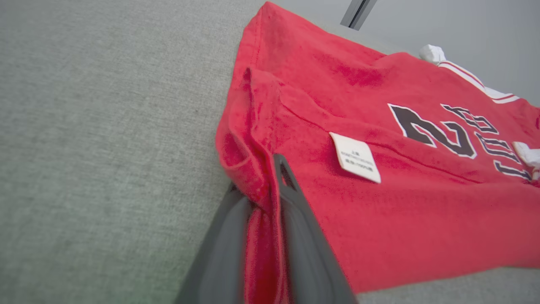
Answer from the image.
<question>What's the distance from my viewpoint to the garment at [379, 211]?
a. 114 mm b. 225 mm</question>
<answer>a. 114 mm</answer>
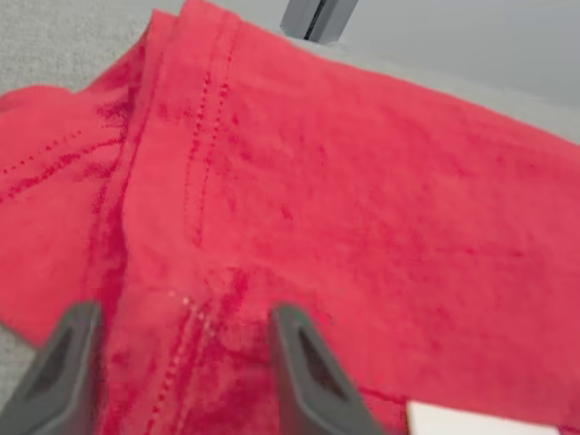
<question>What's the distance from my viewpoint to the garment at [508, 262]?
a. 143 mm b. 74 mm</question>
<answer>a. 143 mm</answer>
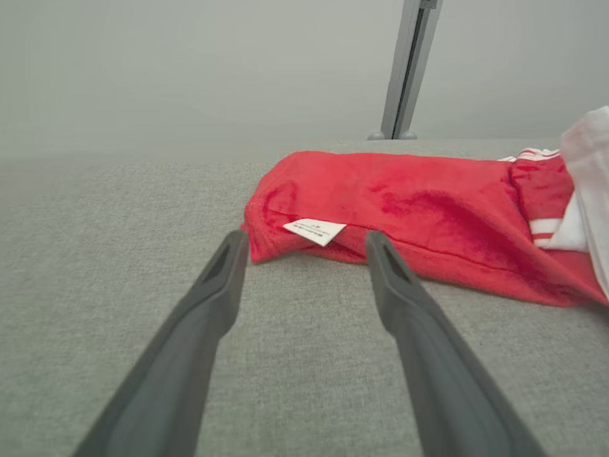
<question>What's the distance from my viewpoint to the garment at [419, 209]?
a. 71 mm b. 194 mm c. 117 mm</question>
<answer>b. 194 mm</answer>
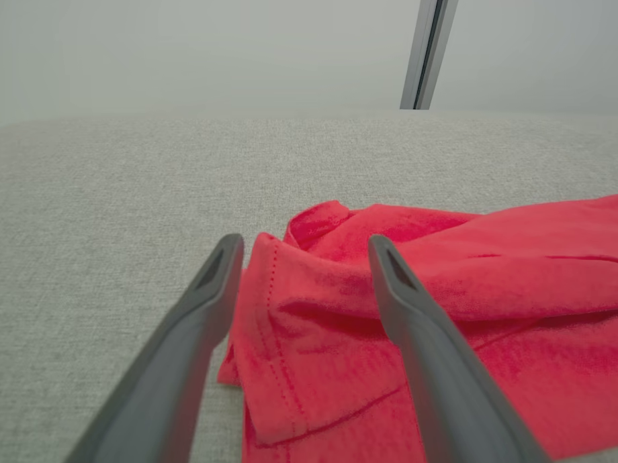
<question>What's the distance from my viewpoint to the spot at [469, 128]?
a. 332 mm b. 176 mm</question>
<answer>a. 332 mm</answer>
